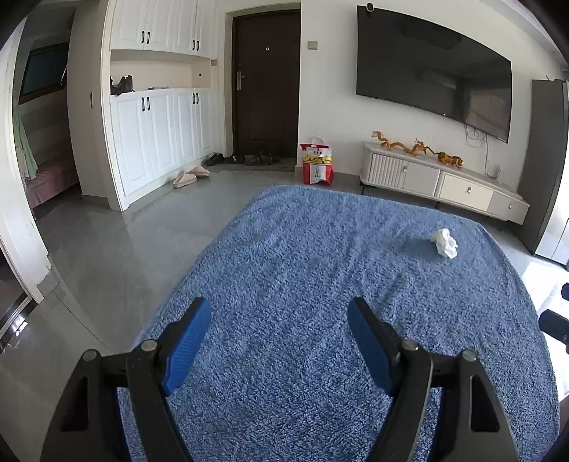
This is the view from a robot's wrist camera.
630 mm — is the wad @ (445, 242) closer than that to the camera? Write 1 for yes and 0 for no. 1
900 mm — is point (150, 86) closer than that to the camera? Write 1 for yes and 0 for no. 0
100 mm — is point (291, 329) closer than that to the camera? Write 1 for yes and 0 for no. 0
